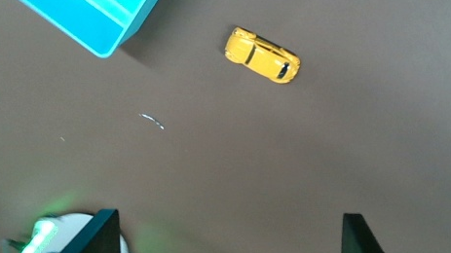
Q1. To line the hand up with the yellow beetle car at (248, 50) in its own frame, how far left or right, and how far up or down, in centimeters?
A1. right by 0.1 centimeters, up by 8.7 centimeters

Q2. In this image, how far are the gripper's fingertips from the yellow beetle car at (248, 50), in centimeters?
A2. 37.8 centimeters

